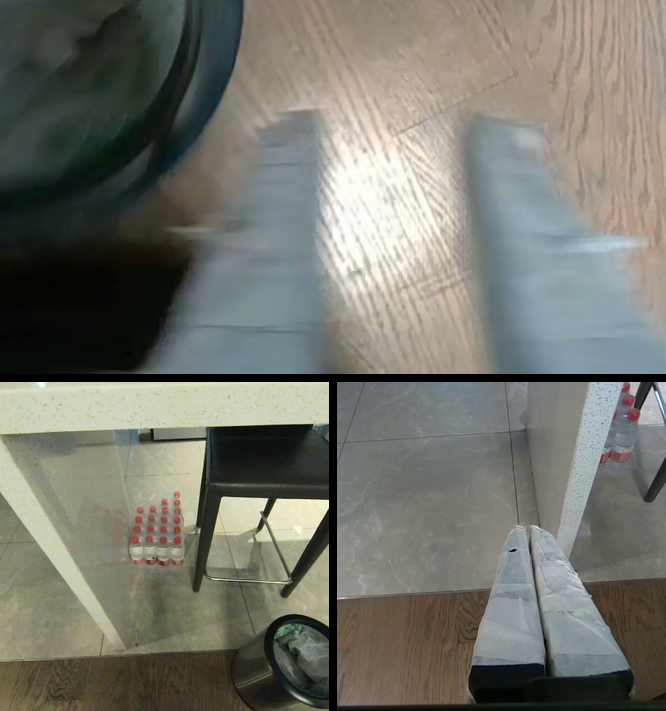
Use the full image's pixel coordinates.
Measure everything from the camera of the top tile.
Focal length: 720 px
Subtracting the depth of the point at (74, 80) from that of the point at (393, 170) gives 409 mm.
The distance from the point at (343, 92) to the point at (559, 86) is 216 mm.
The distance between the camera and the point at (657, 176) comes out to 777 mm.
The point at (521, 35) sits 660 mm from the camera.
